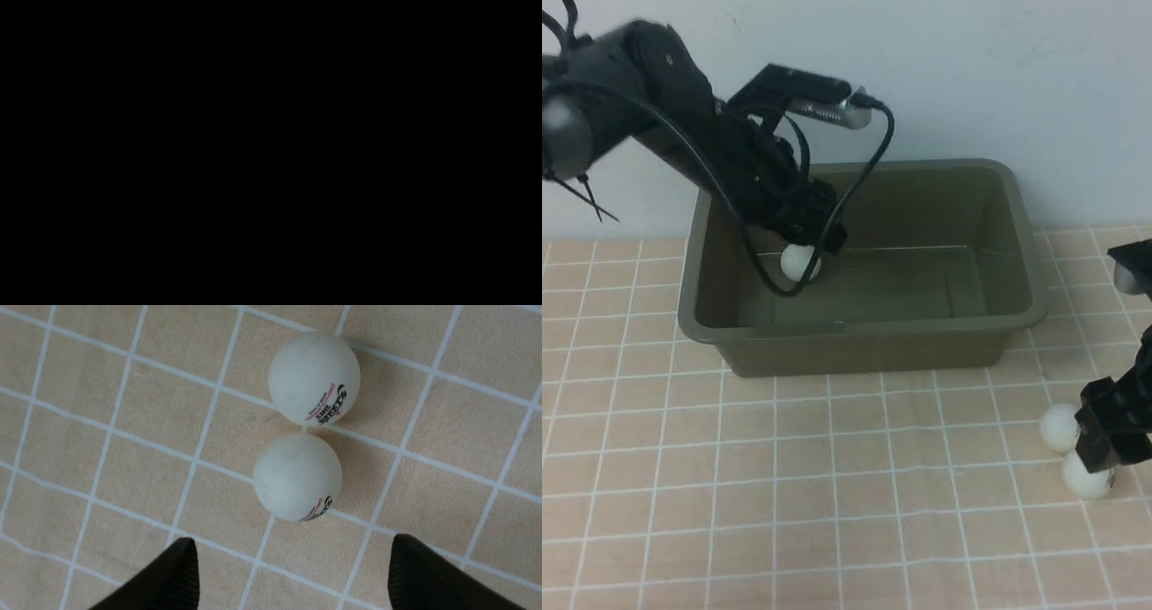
the cloth at (64, 445) distance from lens: 20.7 cm
the spot at pixel (389, 536) distance to camera: 19.2 cm
the spot at pixel (176, 399) camera range: 19.7 cm
the spot at pixel (413, 514) depth value: 18.9 cm
depth of the spot at pixel (362, 364): 18.4 cm
depth order the spot at pixel (169, 582) vs the spot at pixel (204, 465) - farther: the spot at pixel (204, 465)
